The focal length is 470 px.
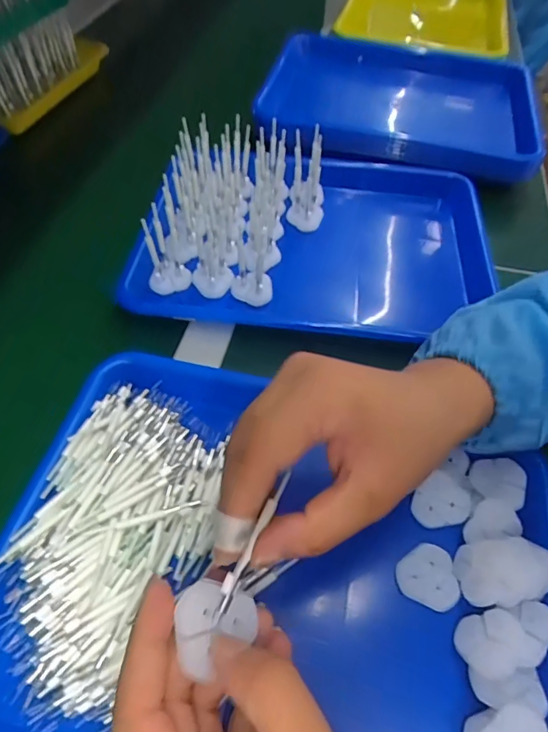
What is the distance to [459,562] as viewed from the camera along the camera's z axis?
0.295m

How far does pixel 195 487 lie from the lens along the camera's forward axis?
1.038 feet

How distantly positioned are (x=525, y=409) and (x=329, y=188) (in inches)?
14.06

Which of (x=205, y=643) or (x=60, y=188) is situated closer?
(x=205, y=643)

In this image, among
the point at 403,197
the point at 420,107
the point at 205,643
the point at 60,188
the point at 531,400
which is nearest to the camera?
the point at 205,643

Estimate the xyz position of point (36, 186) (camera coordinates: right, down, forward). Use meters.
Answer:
(-0.340, -0.255, 0.668)

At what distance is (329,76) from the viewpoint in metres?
0.666

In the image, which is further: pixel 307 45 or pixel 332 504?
pixel 307 45

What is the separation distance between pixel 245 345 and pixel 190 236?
0.408 feet

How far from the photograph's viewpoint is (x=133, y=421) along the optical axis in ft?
1.066

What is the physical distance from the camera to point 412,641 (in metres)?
0.300

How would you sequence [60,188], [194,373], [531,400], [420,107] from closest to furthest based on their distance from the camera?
[531,400] < [194,373] < [420,107] < [60,188]

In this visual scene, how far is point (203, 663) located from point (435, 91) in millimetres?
732

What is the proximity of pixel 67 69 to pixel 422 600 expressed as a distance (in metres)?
0.750

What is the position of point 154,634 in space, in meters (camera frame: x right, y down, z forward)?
(-0.047, 0.106, 0.185)

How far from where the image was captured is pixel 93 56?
2.218 feet

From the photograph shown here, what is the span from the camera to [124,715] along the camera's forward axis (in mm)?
166

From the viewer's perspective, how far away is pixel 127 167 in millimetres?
902

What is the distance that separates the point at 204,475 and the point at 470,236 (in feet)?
1.396

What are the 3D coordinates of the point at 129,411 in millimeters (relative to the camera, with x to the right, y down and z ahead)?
(-102, 32, 330)

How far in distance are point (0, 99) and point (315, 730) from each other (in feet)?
2.283

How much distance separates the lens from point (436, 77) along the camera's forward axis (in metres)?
0.681

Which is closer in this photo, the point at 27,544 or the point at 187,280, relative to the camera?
the point at 27,544
